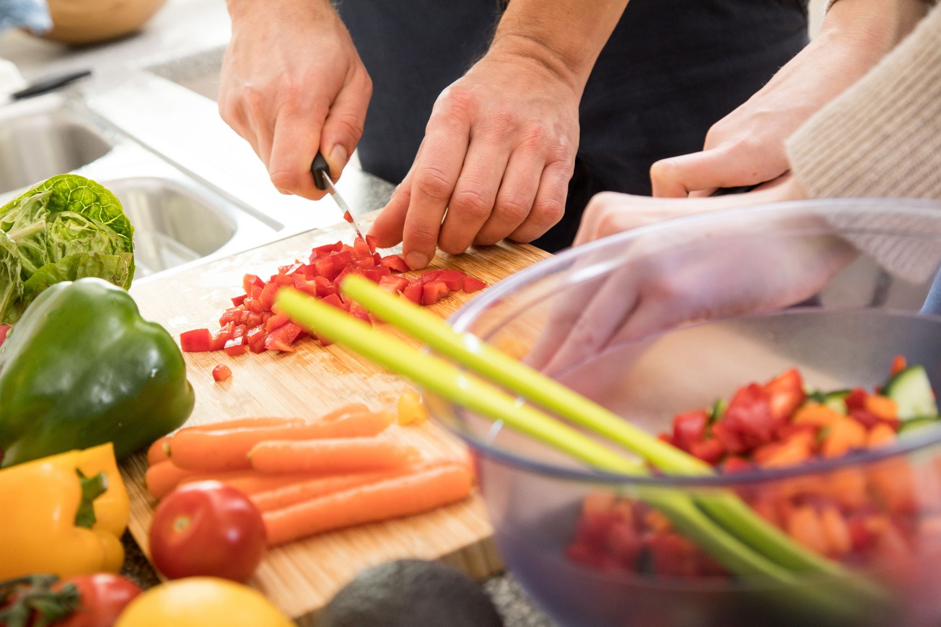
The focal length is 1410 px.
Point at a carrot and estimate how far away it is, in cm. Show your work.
Pixel: (247, 438)
Opposite edges: (170, 455), (390, 417)
Span in the image = √((390 − 170)² + (455 − 417)²) = 223 px
True span ≈ 13.1 cm
Distance from the camera = focal length × true span ÷ span in the image = 1410 × 13.1 ÷ 223 = 82.8 cm
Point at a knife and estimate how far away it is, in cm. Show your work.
Pixel: (328, 186)
Opposite edges: (314, 158), (371, 252)
Span in the image = √((371 − 314)² + (252 − 158)²) = 110 px
True span ≈ 9.0 cm
Distance from the camera = focal length × true span ÷ span in the image = 1410 × 9.0 ÷ 110 = 115.4 cm
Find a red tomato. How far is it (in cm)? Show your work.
Pixel: (207, 533)
Opposite edges: (150, 529), (264, 537)
Span in the image = √((264 − 150)² + (537 − 529)²) = 114 px
True span ≈ 5.9 cm
Distance from the camera = focal length × true span ÷ span in the image = 1410 × 5.9 ÷ 114 = 73.0 cm
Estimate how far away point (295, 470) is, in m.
0.809
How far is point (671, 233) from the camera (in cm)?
72.4
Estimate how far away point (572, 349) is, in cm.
71.4
